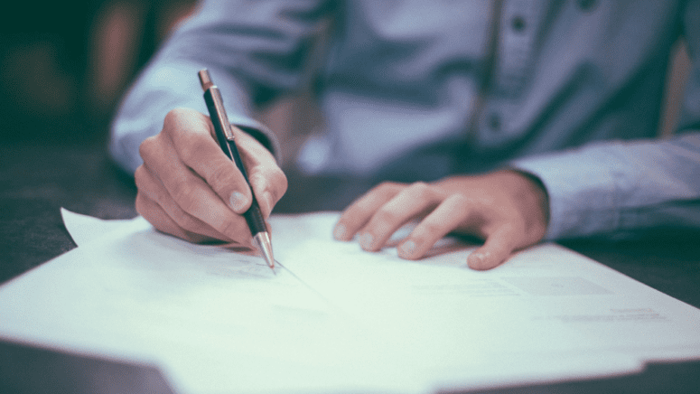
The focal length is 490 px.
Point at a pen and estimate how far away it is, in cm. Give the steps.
Position in the image: (235, 157)
Edges: (202, 70), (273, 269)
Apparent size = sqrt((273 - 202)^2 + (269 - 70)^2) = 211 px
Actual size ≈ 13.0 cm
Distance from the camera = focal length * actual size / apparent size = 490 * 13.0 / 211 = 30.2 cm
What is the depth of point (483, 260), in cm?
29.4
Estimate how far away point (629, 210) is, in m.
0.384
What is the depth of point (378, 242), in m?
0.316
